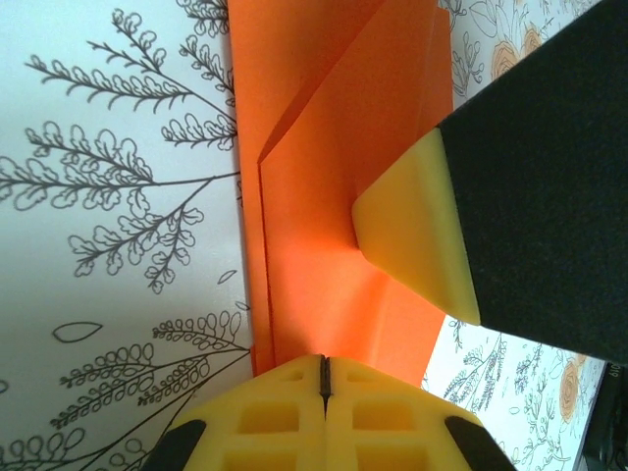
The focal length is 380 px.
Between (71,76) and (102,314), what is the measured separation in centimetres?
4.1

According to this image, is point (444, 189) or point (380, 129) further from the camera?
point (380, 129)

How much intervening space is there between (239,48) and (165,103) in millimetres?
22

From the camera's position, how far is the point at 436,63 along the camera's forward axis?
136 mm

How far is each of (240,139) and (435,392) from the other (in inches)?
4.51

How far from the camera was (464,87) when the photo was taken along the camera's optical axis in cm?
15.4

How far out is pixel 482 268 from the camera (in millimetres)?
65

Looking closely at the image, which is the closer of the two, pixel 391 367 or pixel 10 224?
pixel 10 224

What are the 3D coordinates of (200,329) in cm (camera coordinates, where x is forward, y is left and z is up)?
(8.0, 2.4, -1.9)

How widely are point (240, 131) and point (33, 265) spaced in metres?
0.046

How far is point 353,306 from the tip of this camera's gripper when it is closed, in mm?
21

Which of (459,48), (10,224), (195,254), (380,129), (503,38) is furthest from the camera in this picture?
(503,38)

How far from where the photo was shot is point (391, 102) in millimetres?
116

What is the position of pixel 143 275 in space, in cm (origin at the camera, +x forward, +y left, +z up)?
(7.2, 3.3, -0.7)

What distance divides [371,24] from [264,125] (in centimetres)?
5.2

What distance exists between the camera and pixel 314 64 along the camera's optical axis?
0.097 m

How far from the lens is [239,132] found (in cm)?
8.4

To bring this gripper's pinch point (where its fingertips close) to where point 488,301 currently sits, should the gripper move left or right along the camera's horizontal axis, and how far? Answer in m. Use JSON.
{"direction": "right", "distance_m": 0.028}

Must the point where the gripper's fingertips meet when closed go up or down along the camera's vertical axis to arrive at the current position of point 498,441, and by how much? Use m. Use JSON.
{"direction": "down", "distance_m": 0.062}

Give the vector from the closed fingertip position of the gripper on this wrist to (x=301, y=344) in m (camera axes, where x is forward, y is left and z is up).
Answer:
(0.001, 0.006, 0.007)

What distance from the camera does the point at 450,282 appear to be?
6.8 cm

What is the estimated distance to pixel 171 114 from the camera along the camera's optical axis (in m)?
0.075

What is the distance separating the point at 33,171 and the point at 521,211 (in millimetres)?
77

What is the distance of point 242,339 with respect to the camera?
8.6 cm

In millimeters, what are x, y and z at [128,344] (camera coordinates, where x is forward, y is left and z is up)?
(70, 35, -20)

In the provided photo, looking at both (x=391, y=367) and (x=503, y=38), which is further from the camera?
(x=503, y=38)

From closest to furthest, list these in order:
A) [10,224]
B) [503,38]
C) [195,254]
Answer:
1. [10,224]
2. [195,254]
3. [503,38]
